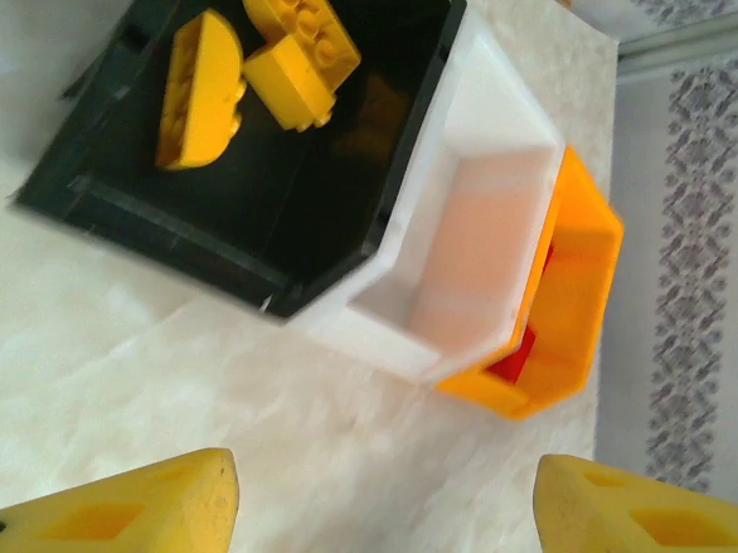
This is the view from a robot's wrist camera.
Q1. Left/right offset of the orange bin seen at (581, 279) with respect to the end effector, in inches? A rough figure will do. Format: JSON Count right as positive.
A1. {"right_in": 6}

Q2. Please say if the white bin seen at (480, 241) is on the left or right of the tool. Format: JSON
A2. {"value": "right"}

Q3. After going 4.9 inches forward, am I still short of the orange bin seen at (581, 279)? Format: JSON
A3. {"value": true}

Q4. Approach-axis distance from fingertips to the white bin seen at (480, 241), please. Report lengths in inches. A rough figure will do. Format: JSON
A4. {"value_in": 10}

